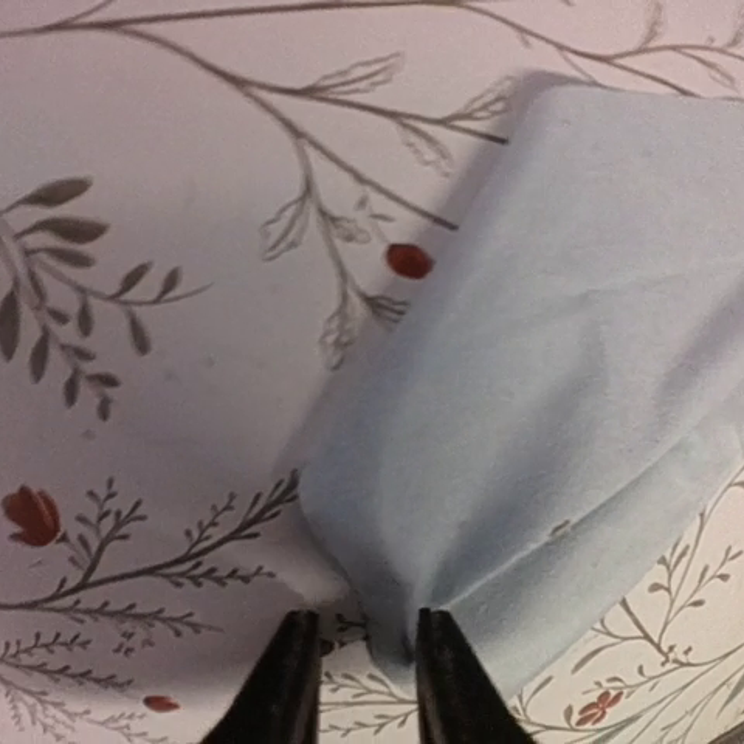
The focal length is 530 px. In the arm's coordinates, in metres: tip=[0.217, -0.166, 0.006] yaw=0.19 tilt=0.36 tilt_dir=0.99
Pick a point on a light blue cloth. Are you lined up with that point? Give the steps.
Light blue cloth: at (583, 371)
Going straight down, the gripper lands at: (364, 621)
Gap right in the picture ≈ 0.045 m
Gap up in the picture ≈ 0.048 m
Picture right, in the arm's axes = (cos(yaw), sin(yaw)) = (cos(0.19), sin(0.19)) = (0.982, 0.189)
Picture up, in the arm's axes = (-sin(yaw), cos(yaw)) = (-0.189, 0.982)
Move = gap right × picture right + gap up × picture up = 0.045 × (0.982, 0.189) + 0.048 × (-0.189, 0.982) = (0.035, 0.056) m
New position = tip + move = (0.217, -0.166) + (0.035, 0.056) = (0.252, -0.110) m
Length of the move = √(0.035² + 0.056²) = 0.066 m
Lined up (within 0.02 m)? 0.066 ≥ 0.02, so no
